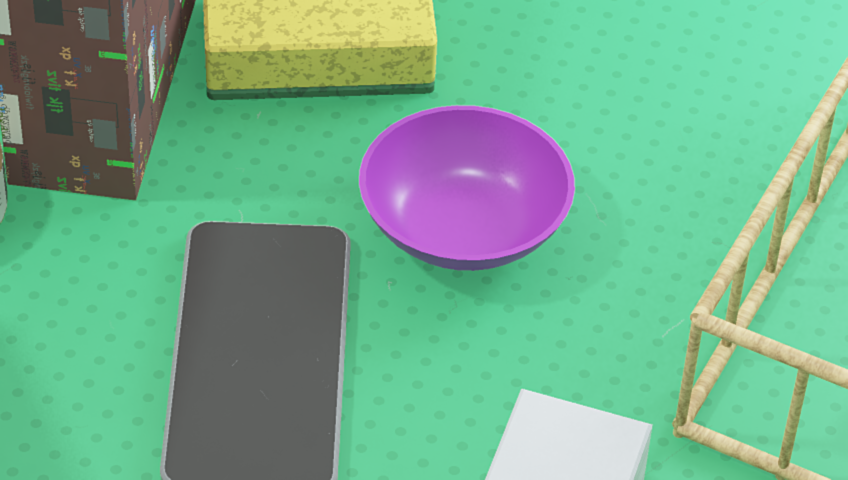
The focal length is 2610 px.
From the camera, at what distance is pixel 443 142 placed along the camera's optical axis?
3.983 feet

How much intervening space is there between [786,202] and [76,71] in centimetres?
31.7

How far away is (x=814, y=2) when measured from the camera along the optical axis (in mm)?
1314

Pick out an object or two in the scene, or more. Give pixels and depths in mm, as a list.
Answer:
- bowl [466,186]: 1211 mm

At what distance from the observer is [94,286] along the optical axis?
45.90 inches

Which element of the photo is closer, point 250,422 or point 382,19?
point 250,422

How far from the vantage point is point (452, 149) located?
47.84 inches

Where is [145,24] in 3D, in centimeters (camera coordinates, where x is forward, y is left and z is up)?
(117.0, 12.5, 9.7)

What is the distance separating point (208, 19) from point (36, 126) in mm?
110

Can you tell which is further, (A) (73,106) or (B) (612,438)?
(A) (73,106)

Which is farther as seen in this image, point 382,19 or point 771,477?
point 382,19

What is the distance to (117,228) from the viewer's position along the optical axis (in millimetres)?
1191

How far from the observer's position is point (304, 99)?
1.25 m

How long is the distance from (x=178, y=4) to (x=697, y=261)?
0.913ft

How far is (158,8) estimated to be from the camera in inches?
47.15

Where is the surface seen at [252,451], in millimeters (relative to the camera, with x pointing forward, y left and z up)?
(1095, 72, -89)

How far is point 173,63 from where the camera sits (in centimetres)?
125.6

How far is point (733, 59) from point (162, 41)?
0.925ft
